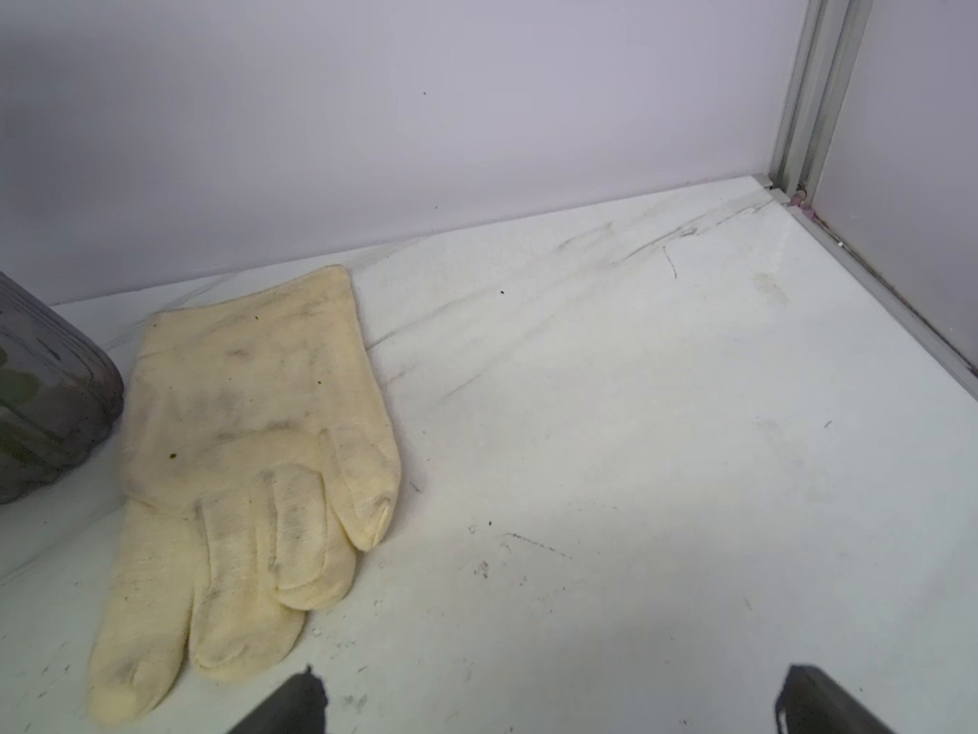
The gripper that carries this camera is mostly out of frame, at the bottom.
the soiled cream glove distance from fingertips	20.4 cm
